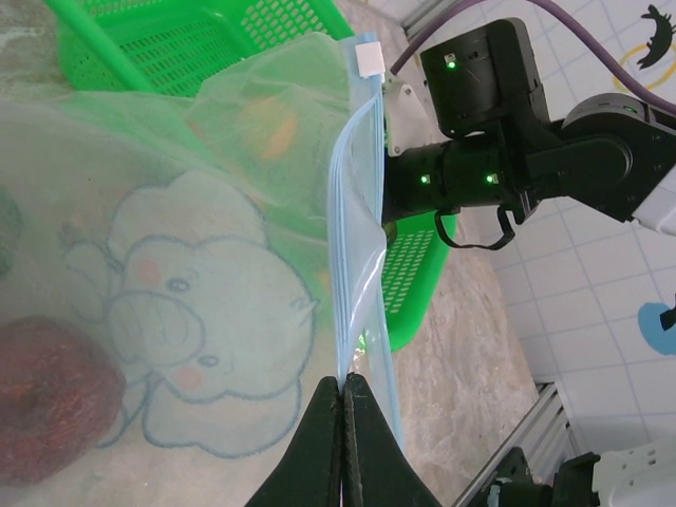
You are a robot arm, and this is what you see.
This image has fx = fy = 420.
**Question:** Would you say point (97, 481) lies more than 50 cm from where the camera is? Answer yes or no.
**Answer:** no

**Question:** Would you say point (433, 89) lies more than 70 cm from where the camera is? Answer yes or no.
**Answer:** no

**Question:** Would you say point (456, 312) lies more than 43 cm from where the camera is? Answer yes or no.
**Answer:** yes

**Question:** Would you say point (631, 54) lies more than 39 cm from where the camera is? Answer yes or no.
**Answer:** yes

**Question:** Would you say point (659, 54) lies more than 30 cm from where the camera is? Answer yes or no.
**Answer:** yes

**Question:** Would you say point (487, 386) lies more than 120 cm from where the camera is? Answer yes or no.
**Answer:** no

